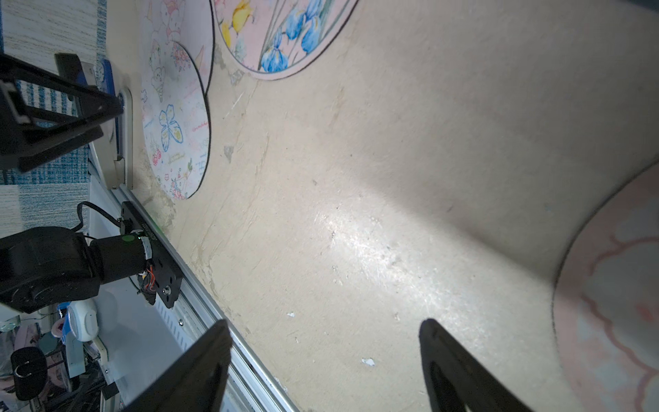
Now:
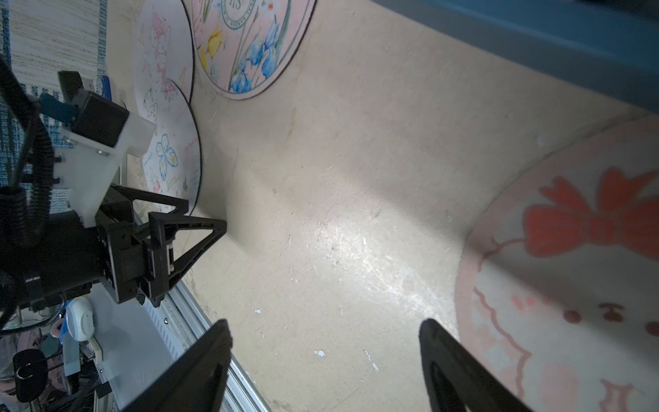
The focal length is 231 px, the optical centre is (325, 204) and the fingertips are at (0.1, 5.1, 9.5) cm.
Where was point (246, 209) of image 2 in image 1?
[277, 203]
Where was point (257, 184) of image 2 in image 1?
[293, 175]
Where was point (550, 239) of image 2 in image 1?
out of view
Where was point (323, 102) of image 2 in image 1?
[380, 79]
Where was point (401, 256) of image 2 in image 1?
[480, 257]
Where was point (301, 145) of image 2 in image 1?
[350, 130]
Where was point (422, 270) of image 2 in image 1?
[508, 273]
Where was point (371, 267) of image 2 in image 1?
[440, 268]
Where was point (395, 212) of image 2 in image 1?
[475, 206]
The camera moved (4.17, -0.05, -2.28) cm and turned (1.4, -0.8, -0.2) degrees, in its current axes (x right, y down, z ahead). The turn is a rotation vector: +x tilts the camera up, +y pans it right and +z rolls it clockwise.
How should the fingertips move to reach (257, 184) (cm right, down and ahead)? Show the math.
Same point in image 1: (293, 175)
Lens distortion: small
Corrected for the turn = (293, 175) rotated by (-1.4, 0.8, 0.2) degrees = (296, 181)
Parallax in x = 296 - 257 = 39 px
Pixels from centre = 296 - 325 = -29 px
Depth = (focal length * move right - pixels from centre * move ahead) / parallax = (231 * 4.17 - (-29) * (-2.28)) / 39 = (963.27 - 66.12) / 39 = 897.15 / 39 = 23.0 cm
Right of the camera = (x - centre x) * depth / focal length = (257 - 325) * 23.0 / 231 = -6.8 cm
Down from the camera = (y - centre y) * depth / focal length = (184 - 204) * 23.0 / 231 = -2.0 cm
From the fingertips = (right, down, depth) - fingertips = (-6.8, -2.0, 23.0) - (0.1, 5.1, 9.5) = (-6.9, -7.1, 13.5) cm
Between the fingers? no
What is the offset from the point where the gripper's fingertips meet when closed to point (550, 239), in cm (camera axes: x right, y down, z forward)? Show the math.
Same point in image 1: out of view, so can't triangulate
Estimated depth ≈ 11.4 cm
Right of the camera = (x - centre x) * depth / focal length = (550 - 325) * 11.4 / 231 = 11.1 cm
Down from the camera = (y - centre y) * depth / focal length = (239 - 204) * 11.4 / 231 = 1.7 cm
From the fingertips = (right, down, depth) - fingertips = (11.1, 1.7, 11.4) - (0.1, 5.1, 9.5) = (11.0, -3.4, 1.9) cm
Between the fingers? no
